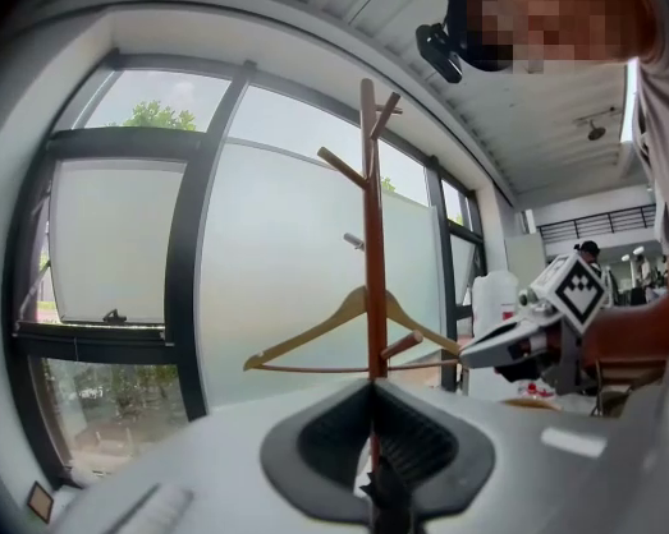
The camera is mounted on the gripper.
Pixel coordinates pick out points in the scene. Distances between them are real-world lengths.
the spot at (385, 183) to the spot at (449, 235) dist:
73.5cm
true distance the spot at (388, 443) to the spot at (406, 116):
180.4cm
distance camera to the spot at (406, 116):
124.5cm
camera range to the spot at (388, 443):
7.5cm
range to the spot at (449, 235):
150.8cm
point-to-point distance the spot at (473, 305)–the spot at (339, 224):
94.6cm
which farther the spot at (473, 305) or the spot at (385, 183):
the spot at (385, 183)
